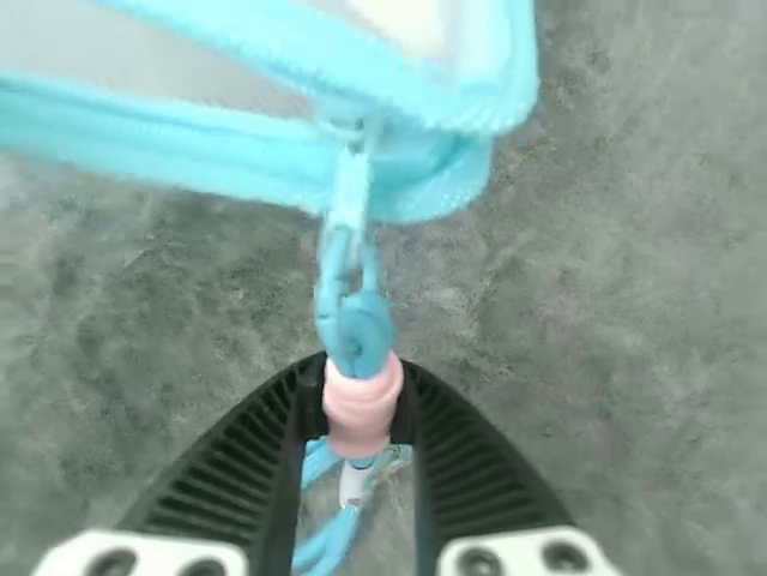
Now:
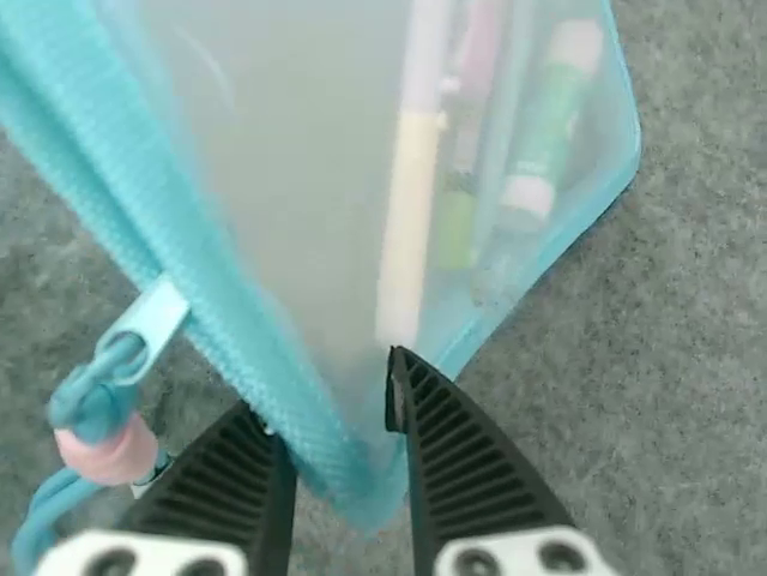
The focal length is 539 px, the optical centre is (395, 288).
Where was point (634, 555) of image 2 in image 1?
out of view
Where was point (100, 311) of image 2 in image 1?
[280, 232]
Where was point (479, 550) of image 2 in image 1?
on the gripper
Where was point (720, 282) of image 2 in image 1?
out of view
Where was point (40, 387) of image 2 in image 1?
[229, 306]
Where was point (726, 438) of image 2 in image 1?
out of view
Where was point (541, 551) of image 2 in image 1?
on the gripper
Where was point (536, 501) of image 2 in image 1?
on the gripper
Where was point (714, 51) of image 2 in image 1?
out of view
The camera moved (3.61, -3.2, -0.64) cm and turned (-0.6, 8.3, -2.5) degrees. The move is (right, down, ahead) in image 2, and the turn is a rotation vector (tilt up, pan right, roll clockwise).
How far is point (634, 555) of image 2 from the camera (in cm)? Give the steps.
Match in image 1: out of view, so can't triangulate
Depth by eye: about 20.4 cm
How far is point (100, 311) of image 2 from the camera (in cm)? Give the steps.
Match in image 1: (280, 232)
Lens distortion: small
With the camera's turn undone = (280, 232) rotated by (0.6, -8.3, 2.5) degrees = (198, 217)
Disparity in x = 198 - 100 = 98 px
Pixels from centre = 198 - 395 = -197 px
Depth = (focal length * move right - pixels from centre * move ahead) / disparity = (539 * 3.61 - (-197) * (-0.64)) / 98 = (1945.79 - 126.08) / 98 = 1819.71 / 98 = 18.6 cm
